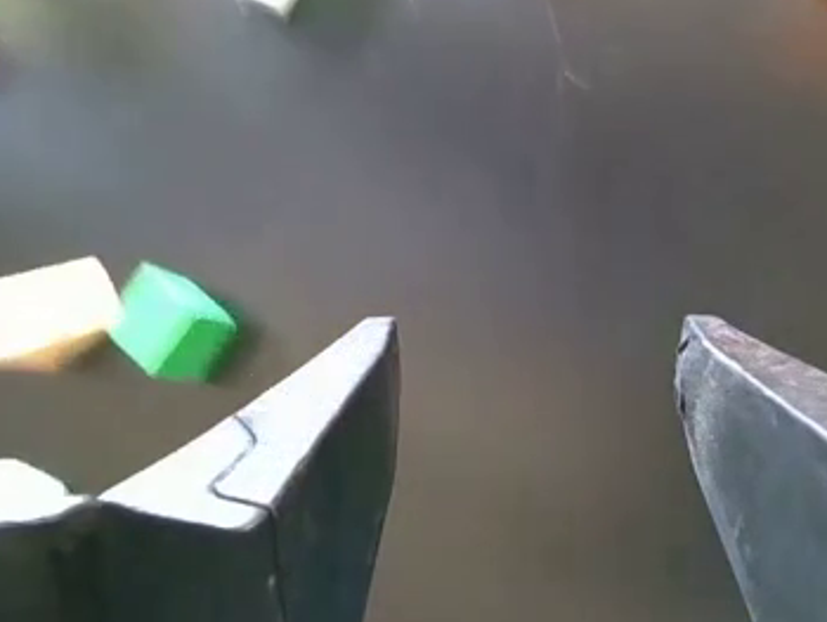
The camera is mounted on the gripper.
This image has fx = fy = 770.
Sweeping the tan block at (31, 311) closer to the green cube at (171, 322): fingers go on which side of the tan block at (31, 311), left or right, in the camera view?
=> left
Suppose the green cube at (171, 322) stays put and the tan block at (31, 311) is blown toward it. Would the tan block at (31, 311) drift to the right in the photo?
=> yes
